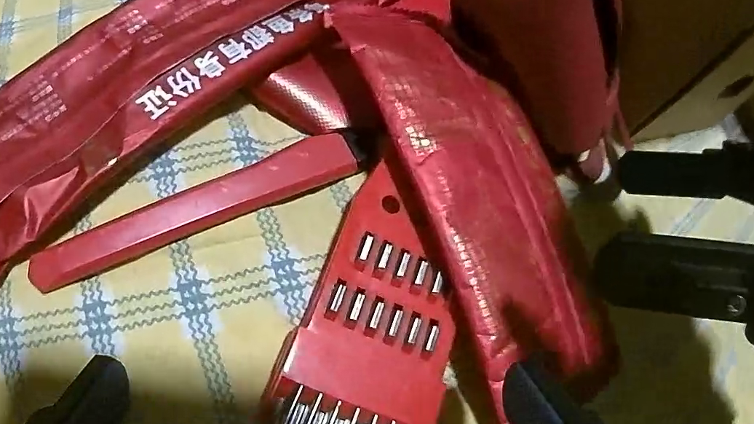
If the photo were cut along a vertical line running between the red slotted grater and the long handle, which piece would hold the red slotted grater, the left or right one? -> right
Dragging the mouse pointer from the long handle to the red slotted grater in this image, which way would it move, left or right? -> right
Would the long handle have a bigger row number than the red slotted grater in an image array where row 0 is the top? -> no
